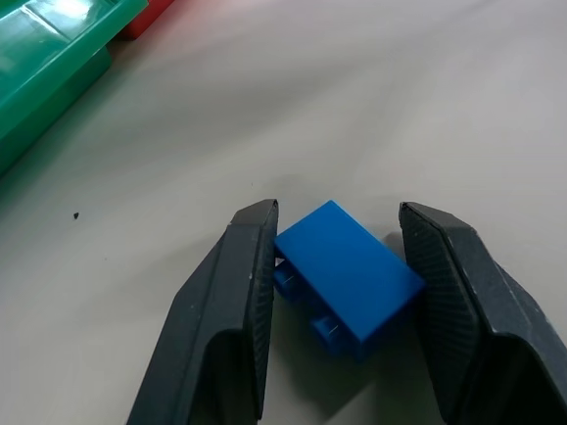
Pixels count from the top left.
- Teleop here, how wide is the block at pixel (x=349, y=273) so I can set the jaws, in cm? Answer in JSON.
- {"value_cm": 2.3}
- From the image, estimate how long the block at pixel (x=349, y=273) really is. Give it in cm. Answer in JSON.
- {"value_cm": 3.3}
